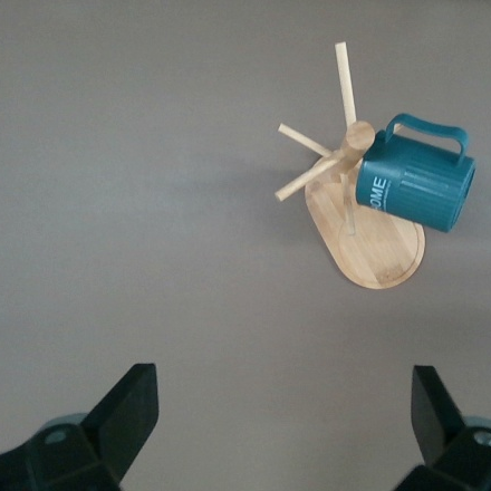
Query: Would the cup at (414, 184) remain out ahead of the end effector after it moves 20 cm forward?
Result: Yes
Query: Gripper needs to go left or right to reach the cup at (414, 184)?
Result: right
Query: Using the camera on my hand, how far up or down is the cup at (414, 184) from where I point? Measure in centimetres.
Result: up by 8.1
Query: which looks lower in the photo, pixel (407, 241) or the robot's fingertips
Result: The robot's fingertips
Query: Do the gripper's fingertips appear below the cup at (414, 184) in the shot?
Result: Yes
